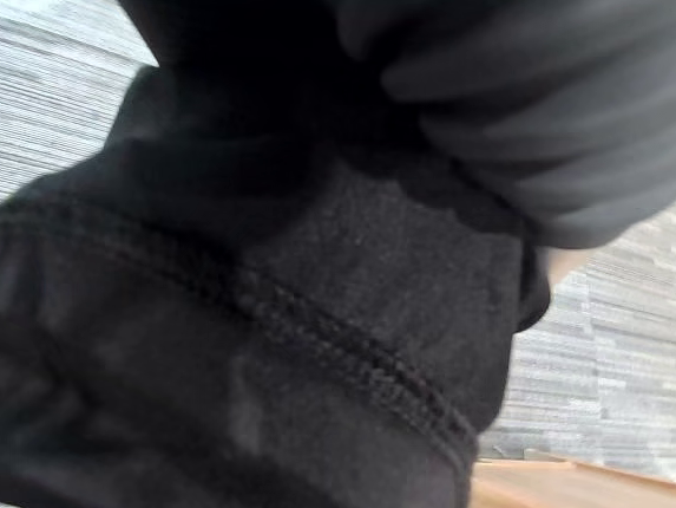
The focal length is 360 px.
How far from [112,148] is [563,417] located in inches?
40.08

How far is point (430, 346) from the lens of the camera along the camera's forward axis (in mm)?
64

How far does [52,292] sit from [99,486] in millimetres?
29

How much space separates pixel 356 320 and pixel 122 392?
0.04 m

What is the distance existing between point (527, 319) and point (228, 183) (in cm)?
8.7

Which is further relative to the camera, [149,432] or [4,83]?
[4,83]

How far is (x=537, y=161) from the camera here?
0.06m

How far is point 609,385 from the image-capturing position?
2.877 feet

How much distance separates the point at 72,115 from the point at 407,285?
724 mm

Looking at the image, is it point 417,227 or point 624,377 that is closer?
point 417,227

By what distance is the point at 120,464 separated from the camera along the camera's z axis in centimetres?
5.1

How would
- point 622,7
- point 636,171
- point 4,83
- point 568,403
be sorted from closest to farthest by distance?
point 622,7 → point 636,171 → point 4,83 → point 568,403

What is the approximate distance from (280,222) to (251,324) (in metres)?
0.02

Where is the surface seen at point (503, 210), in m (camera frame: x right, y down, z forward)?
(0.035, -0.009, 0.075)

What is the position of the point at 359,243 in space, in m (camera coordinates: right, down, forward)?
(0.004, -0.002, 0.067)

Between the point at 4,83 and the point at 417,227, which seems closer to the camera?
the point at 417,227

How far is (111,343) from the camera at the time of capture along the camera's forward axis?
53 mm

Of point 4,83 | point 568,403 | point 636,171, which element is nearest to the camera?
point 636,171

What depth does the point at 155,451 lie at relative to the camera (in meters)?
0.05

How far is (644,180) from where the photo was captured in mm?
66

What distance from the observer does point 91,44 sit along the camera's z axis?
0.64m

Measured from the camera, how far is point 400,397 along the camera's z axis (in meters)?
0.06

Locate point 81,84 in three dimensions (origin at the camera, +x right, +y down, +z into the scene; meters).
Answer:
(-0.423, -0.279, 0.612)
